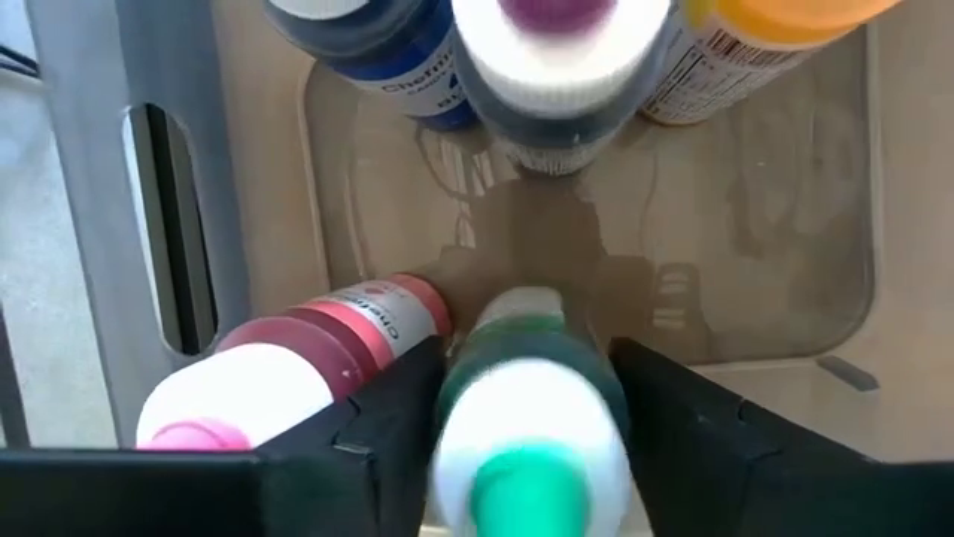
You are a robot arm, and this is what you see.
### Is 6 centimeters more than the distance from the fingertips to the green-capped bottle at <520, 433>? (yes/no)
Yes.

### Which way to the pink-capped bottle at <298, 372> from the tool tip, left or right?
Left.

